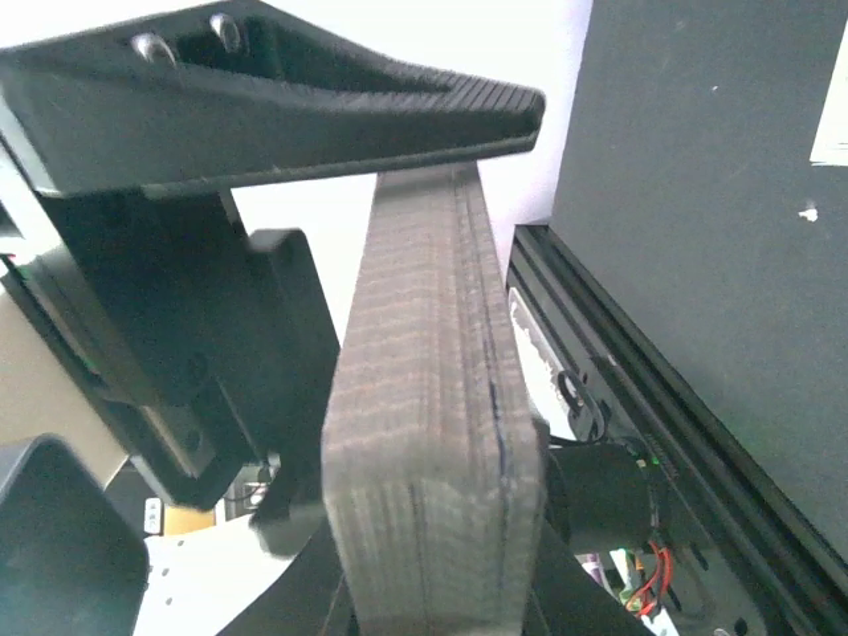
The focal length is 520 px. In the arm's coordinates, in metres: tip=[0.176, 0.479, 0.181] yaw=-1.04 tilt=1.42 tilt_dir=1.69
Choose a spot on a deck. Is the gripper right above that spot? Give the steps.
Deck: at (424, 398)
Spot straight below the gripper: (433, 500)
Gap right in the image ≈ 0.046 m
Gap up in the image ≈ 0.029 m
Image right, in the arm's axes = (cos(yaw), sin(yaw)) = (cos(-1.04), sin(-1.04)) = (0.506, -0.862)
Image up, in the arm's axes = (-sin(yaw), cos(yaw)) = (0.862, 0.506)
Move = gap right * image right + gap up * image up = 0.046 * (0.506, -0.862) + 0.029 * (0.862, 0.506) = (0.048, -0.025) m
Goal = tip + move = (0.176, 0.479) + (0.048, -0.025) = (0.224, 0.454) m
Length of the move = sqrt(0.048^2 + (-0.025)^2) = 0.054 m
Lined up (within 0.02 m)? 0.054 >= 0.02, so no
